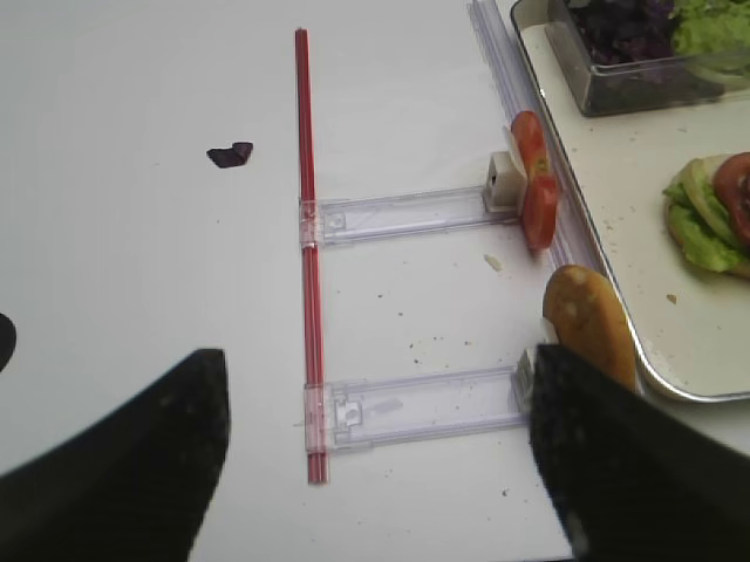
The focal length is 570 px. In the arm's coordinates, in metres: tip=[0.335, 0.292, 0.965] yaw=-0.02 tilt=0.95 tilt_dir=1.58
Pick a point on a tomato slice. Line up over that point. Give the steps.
Tomato slice: at (540, 204)
Where the gripper would land: (391, 532)
Error right in the image ≈ 0.094 m
Error up in the image ≈ 0.171 m
Image right, in the arm's axes = (cos(yaw), sin(yaw)) = (cos(-0.02), sin(-0.02)) = (1.000, -0.020)
Image up, in the arm's axes = (-sin(yaw), cos(yaw)) = (0.020, 1.000)
Move = error right × image right + error up × image up = 0.094 × (1.000, -0.020) + 0.171 × (0.020, 1.000) = (0.097, 0.169) m
Goal = tip + move = (0.335, 0.292) + (0.097, 0.169) = (0.432, 0.461) m
Length of the move = √(0.097² + 0.169²) = 0.195 m
Lined up already (within 0.02 m)? 0.195 ≥ 0.02, so no
